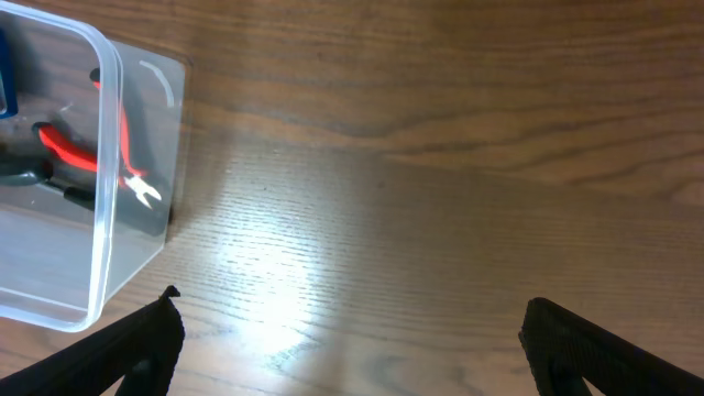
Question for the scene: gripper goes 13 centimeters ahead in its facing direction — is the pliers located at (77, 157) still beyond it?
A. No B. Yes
B
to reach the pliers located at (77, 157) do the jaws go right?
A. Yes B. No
B
